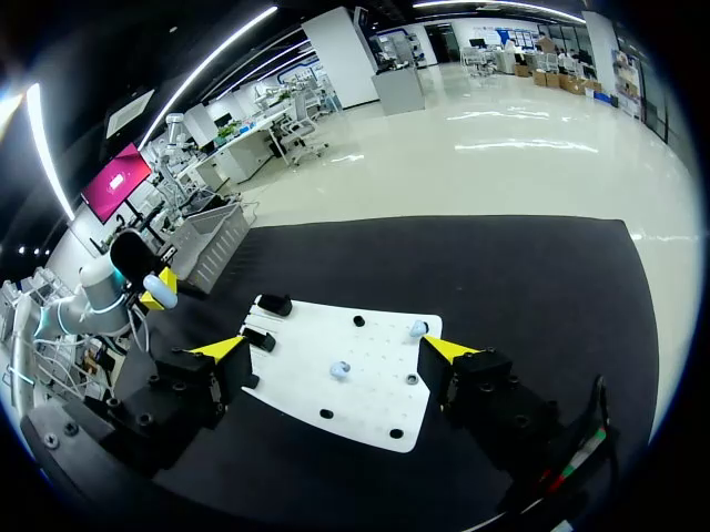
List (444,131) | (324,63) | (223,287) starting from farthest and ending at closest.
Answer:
1. (324,63)
2. (444,131)
3. (223,287)

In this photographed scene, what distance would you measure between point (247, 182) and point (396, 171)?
264.3 cm

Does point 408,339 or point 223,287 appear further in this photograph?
point 223,287

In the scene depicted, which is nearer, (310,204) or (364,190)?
(364,190)

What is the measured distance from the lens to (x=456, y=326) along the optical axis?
24.0cm

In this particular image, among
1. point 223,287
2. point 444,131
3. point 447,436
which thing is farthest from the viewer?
point 444,131

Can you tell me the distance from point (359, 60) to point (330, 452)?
17.521ft

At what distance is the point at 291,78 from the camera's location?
4.671 meters

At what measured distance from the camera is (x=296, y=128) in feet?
9.908

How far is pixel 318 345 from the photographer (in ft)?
0.940

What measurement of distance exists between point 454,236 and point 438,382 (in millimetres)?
290

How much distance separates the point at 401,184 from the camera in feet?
5.968

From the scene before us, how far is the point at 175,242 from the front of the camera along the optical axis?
2.157 feet

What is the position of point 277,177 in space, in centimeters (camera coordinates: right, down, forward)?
(-89.2, -113.1, 307.1)

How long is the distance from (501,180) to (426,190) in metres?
0.613

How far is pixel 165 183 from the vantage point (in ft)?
7.665

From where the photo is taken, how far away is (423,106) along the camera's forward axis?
3026mm

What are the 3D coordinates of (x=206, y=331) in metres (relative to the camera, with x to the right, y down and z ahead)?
(-0.264, 0.144, 0.390)

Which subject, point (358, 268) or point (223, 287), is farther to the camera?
point (223, 287)

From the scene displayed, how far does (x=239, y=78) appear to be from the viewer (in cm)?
431.8

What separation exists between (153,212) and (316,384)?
1864mm

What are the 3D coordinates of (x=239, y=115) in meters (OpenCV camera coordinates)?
(-2.762, -3.855, 5.033)

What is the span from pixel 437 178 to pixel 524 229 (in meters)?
1.593
